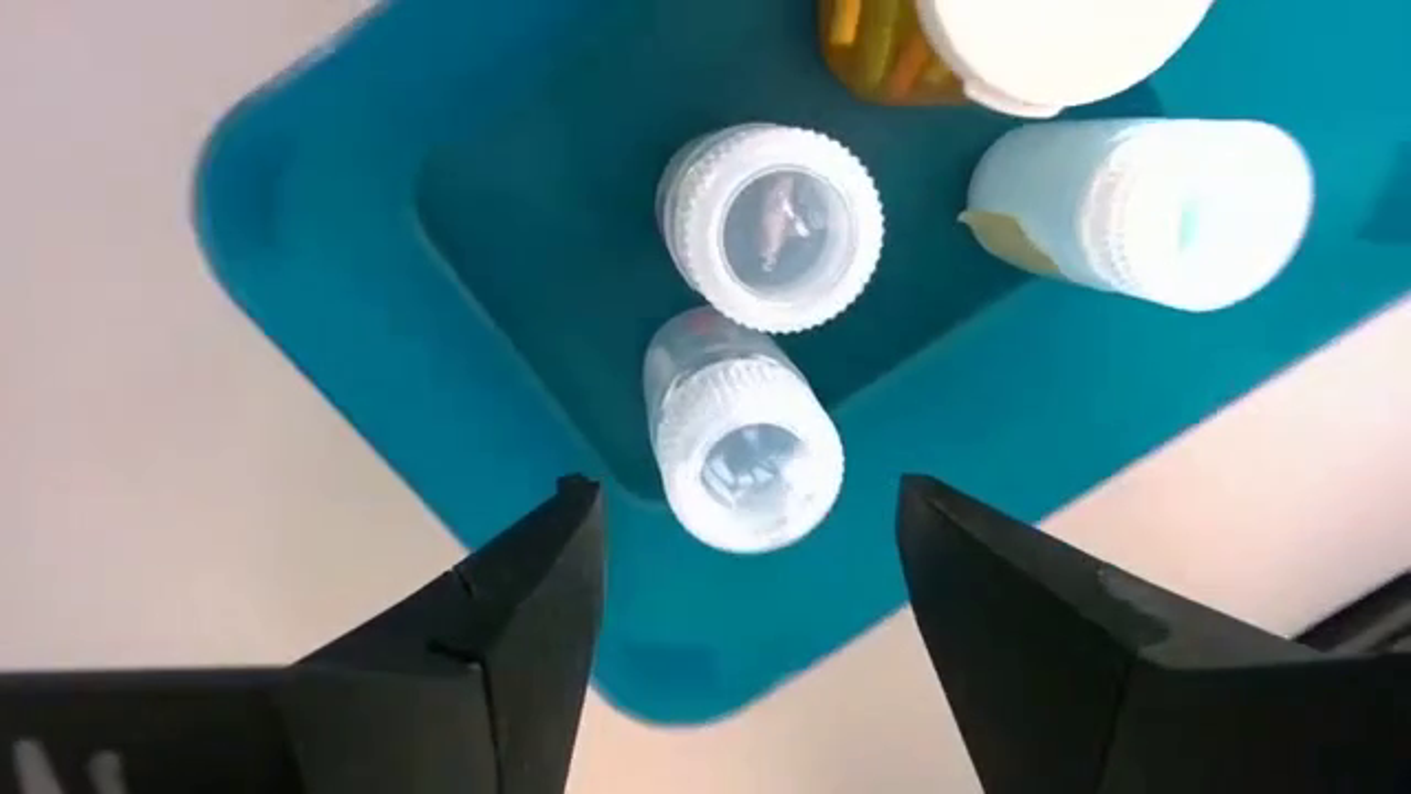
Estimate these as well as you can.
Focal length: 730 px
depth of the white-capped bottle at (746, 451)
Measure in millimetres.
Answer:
123 millimetres
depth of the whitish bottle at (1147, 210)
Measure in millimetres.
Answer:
119 millimetres
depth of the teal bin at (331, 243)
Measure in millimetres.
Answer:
126 millimetres
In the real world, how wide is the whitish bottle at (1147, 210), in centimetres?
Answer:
3.0 centimetres
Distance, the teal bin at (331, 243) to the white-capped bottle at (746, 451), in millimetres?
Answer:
81 millimetres
